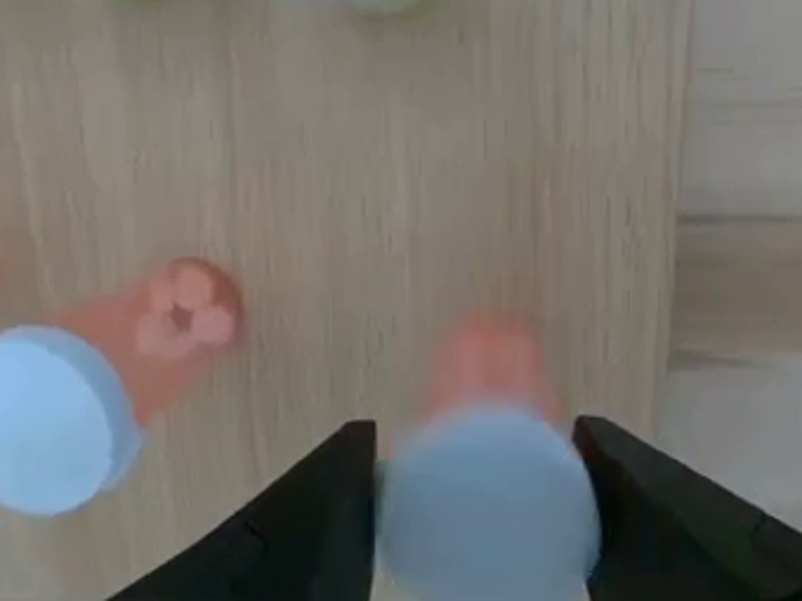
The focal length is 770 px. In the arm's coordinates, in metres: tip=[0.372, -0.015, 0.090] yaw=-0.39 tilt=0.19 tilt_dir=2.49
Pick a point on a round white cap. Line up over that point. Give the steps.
Round white cap: at (484, 493)
Spot straight below the gripper: (474, 453)
Offset right in the image ≈ 0.002 m
Offset up in the image ≈ 0.005 m (measured in the arm's xy plane; from this camera angle, the point appears below the landing spot)
Image right, in the arm's axes = (cos(yaw), sin(yaw)) = (cos(-0.39), sin(-0.39)) = (0.925, -0.380)
Image up, in the arm's axes = (-sin(yaw), cos(yaw)) = (0.380, 0.925)
Move = offset right · image right + offset up · image up = 0.002 · (0.925, -0.380) + 0.005 · (0.380, 0.925) = (0.004, 0.004) m
New position = tip + move = (0.372, -0.015) + (0.004, 0.004) = (0.376, -0.011) m
Distance to move = √(0.004² + 0.004²) = 0.006 m
Lined up to begin with (within 0.02 m)? 0.006 < 0.02, so yes
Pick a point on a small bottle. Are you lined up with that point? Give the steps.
Small bottle: at (55, 392)
Spot straight below the gripper: (474, 453)
Offset right in the image ≈ -0.053 m
Offset up in the image ≈ 0.013 m
Image right, in the arm's axes = (cos(yaw), sin(yaw)) = (cos(-0.39), sin(-0.39)) = (0.925, -0.380)
Image up, in the arm's axes = (-sin(yaw), cos(yaw)) = (0.380, 0.925)
Move = offset right · image right + offset up · image up = -0.053 · (0.925, -0.380) + 0.013 · (0.380, 0.925) = (-0.044, 0.032) m
New position = tip + move = (0.372, -0.015) + (-0.044, 0.032) = (0.328, 0.017) m
Distance to move = √((-0.044)² + 0.032²) = 0.054 m
Lined up (within 0.02 m)? 0.054 ≥ 0.02, so no
